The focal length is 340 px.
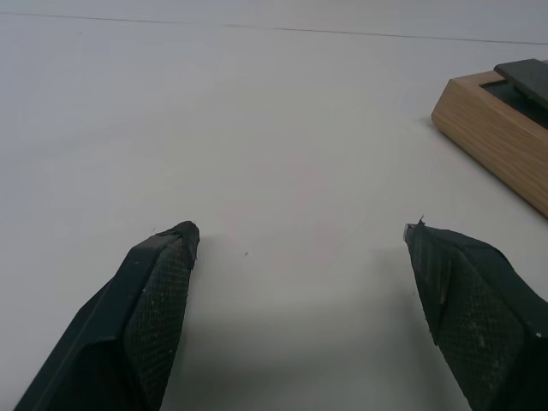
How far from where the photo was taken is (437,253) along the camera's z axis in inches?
3.13

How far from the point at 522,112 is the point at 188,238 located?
0.460 feet

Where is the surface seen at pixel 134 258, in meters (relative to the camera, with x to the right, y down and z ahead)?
(-0.029, 0.011, 0.071)

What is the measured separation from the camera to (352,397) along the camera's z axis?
0.084m

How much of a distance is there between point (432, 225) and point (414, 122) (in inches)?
2.72

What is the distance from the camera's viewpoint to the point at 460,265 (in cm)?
7.1

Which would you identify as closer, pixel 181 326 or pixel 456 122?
pixel 181 326

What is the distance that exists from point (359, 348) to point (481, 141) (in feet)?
0.355

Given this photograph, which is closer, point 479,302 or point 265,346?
point 479,302

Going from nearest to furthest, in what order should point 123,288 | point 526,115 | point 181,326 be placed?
1. point 123,288
2. point 181,326
3. point 526,115

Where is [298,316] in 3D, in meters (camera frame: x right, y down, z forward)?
(0.007, 0.032, 0.098)

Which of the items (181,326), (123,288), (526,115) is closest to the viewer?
(123,288)

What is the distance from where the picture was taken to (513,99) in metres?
0.142

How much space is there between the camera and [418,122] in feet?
0.558

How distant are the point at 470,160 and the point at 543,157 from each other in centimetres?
3.2

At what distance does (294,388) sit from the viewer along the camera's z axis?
85mm

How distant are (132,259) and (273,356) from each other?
0.151 ft

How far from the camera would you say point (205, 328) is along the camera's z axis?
9.3 centimetres

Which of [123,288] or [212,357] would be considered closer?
[123,288]

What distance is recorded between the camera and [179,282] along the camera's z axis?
85 millimetres

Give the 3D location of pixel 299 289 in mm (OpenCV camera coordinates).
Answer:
(8, 25, 103)

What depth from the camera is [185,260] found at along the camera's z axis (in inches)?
3.56

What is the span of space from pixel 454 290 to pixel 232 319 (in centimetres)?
5.8
